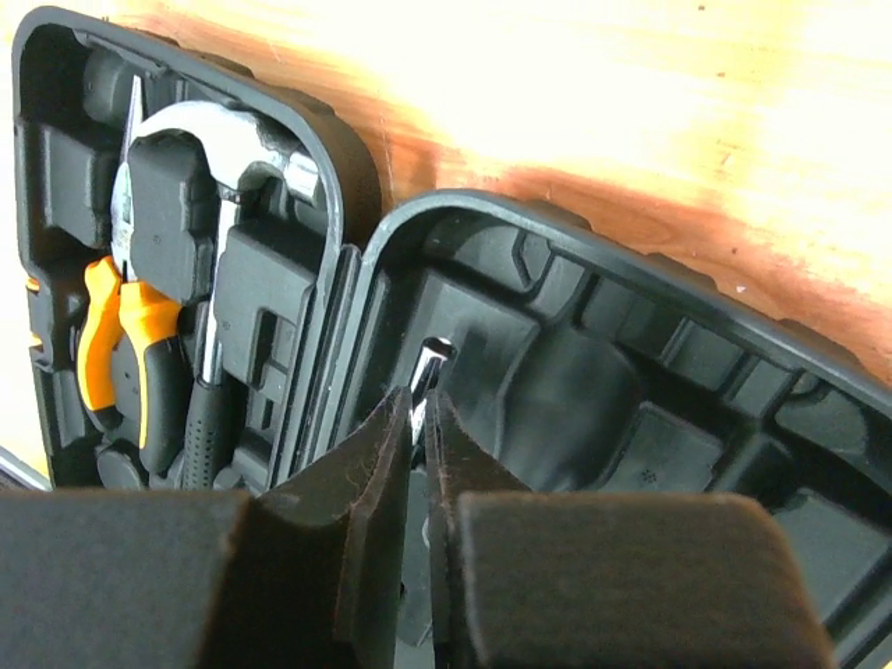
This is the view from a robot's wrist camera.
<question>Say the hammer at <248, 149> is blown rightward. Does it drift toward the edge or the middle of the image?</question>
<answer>the middle</answer>
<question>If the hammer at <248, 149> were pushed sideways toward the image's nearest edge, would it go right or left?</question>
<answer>left</answer>
